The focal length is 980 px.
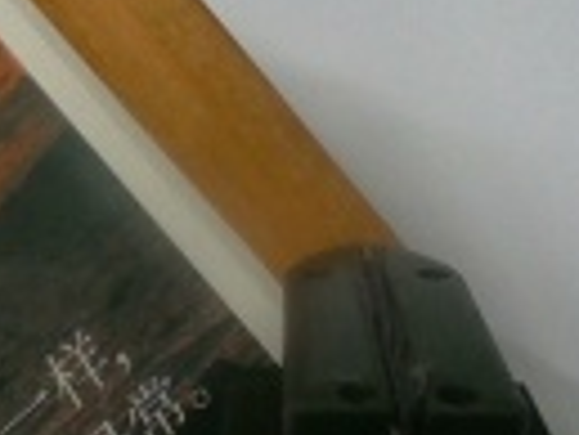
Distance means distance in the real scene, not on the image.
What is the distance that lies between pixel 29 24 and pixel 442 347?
56 mm

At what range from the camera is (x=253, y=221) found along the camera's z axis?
103 mm

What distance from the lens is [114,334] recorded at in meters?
0.096

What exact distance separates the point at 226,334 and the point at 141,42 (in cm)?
3.1

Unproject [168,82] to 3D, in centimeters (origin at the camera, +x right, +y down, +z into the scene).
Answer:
(-1.3, -1.4, 10.2)

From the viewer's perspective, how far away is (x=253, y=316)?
0.100 metres

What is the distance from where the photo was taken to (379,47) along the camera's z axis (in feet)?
0.590

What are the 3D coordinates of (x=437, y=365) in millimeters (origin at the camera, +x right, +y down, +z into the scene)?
(12, 12, 80)

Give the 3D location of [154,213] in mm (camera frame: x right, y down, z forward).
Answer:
(-14, 0, 101)

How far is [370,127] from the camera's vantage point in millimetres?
169

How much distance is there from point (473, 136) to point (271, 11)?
5.0 cm

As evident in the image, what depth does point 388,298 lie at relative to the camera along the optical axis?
92 millimetres

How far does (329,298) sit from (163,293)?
1.8 centimetres

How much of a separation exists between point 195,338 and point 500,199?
0.244 ft

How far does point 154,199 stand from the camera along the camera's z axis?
0.335 feet

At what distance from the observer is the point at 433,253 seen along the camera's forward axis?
15.2cm

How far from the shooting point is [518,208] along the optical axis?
15.5 centimetres

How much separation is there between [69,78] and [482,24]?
98mm
